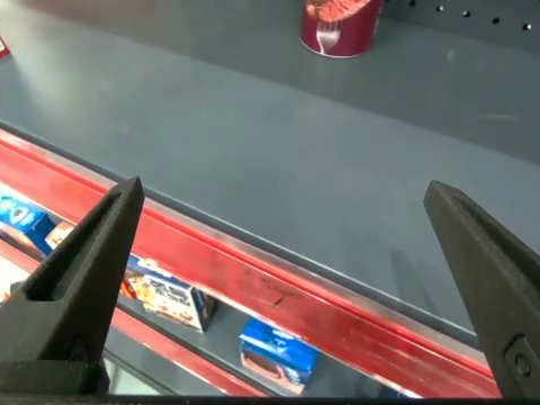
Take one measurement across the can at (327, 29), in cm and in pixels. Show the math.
Actual span: about 6.8 cm
Opposite edges: (302, 29), (375, 29)
Span in the image = 375 - 302 = 73 px
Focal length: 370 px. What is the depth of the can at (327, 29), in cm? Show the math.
Distance from the camera = focal length * actual span / span in the image = 370 * 6.8 / 73 = 34.5 cm
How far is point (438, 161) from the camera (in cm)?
28.6
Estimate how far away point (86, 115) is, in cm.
30.0
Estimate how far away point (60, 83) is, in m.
0.32
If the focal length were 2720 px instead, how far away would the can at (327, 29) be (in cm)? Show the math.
Distance from the camera = focal length * actual span / span in the image = 2720 * 6.8 / 73 = 253.4 cm
